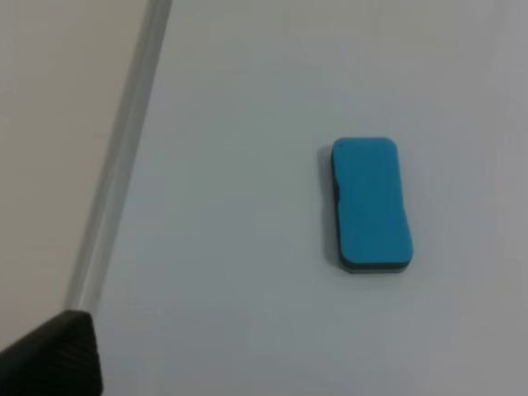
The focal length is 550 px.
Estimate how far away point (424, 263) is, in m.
0.36
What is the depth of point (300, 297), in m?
0.34
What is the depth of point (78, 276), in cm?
34.1
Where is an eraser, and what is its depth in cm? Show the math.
Pixel: (371, 206)
Edges: (335, 207), (403, 201)
Size in the image = √((403 − 335)² + (207 − 201)²) = 68 px
Physical size ≈ 4.4 cm
Distance = focal length × physical size / size in the image = 550 × 4.4 / 68 = 35.6 cm
